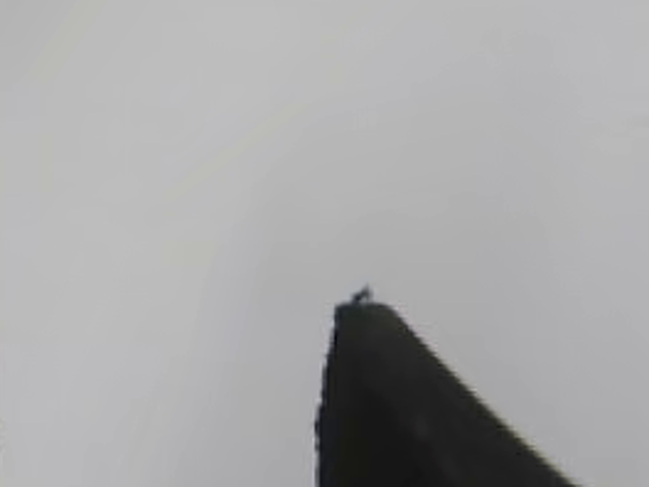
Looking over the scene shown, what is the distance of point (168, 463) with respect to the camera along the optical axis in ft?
1.095

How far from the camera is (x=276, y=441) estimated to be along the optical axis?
340mm

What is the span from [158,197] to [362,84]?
77 mm

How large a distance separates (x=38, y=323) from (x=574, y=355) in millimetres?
154

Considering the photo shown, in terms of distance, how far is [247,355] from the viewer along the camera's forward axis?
0.349 metres

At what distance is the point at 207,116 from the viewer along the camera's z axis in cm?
37.8

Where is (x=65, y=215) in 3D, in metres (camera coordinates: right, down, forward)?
(-0.078, -0.008, 0.359)

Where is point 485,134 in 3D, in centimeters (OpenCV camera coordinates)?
(5.0, -3.5, 38.7)

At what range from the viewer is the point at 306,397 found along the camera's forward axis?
0.346 meters

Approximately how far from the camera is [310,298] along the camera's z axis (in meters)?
0.358

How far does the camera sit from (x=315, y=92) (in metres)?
0.386

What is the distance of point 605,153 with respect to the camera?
0.390 metres

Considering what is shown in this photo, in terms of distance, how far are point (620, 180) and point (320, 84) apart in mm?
96

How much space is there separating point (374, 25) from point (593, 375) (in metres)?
0.129

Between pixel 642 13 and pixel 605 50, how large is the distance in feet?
0.067

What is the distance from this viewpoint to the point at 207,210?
36.5 centimetres

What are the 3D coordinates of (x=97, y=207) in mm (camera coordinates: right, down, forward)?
(-69, -11, 361)
